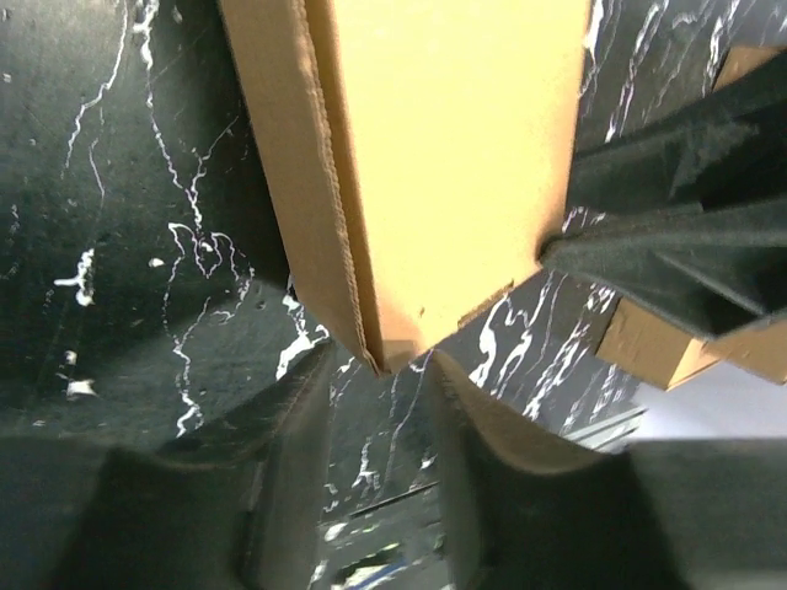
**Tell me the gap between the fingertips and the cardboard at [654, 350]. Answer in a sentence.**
The distance separating the cardboard at [654, 350] from the fingertips is 33.3cm.

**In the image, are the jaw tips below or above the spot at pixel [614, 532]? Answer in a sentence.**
In the image, the jaw tips are above the spot at pixel [614, 532].

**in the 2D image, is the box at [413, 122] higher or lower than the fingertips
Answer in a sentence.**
The box at [413, 122] is higher in the 2D image.

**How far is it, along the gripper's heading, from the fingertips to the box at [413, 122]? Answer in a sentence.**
Along the tool axis, the box at [413, 122] sits beyond the tool tip by 2.2cm.

